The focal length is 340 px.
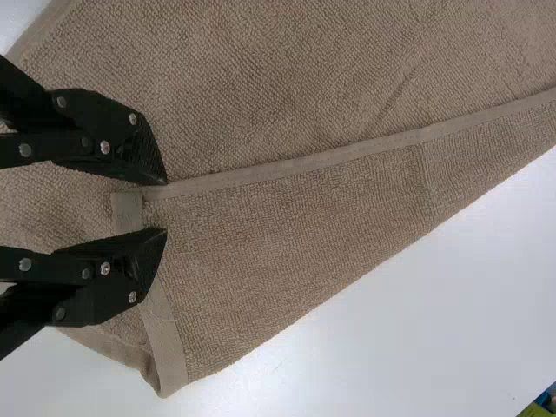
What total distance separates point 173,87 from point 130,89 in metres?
0.02

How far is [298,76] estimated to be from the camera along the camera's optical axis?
212mm

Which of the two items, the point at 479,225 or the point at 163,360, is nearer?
the point at 163,360

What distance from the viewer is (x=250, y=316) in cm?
23.0

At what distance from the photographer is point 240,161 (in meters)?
0.21

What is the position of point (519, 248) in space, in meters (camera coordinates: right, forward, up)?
(0.196, 0.279, -0.035)

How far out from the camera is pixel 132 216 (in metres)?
0.19

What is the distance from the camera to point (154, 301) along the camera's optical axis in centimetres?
20.9

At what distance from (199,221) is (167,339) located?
0.266 feet

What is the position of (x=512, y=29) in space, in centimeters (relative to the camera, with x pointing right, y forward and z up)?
(16.2, 23.8, 12.4)

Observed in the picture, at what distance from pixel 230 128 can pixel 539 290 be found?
0.969 feet

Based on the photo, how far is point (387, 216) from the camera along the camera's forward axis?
0.785ft

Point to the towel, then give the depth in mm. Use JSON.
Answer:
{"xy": [295, 234], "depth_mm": 225}

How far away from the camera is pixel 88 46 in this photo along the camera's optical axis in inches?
7.12

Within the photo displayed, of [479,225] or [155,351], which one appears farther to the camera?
[479,225]

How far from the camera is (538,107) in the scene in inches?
9.99

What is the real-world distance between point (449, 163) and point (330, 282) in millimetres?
121
